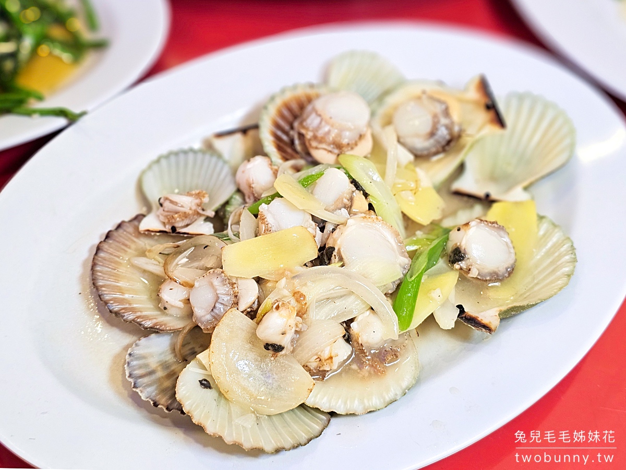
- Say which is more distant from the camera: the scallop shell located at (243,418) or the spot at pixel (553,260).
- the spot at pixel (553,260)
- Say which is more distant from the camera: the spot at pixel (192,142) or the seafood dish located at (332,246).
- the spot at pixel (192,142)
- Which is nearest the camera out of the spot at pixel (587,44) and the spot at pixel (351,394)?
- the spot at pixel (351,394)
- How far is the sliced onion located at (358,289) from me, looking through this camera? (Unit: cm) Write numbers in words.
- thirty-one centimetres
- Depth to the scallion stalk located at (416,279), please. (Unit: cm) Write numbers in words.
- thirty-two centimetres
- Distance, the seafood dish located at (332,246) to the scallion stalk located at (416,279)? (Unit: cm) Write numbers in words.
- four centimetres
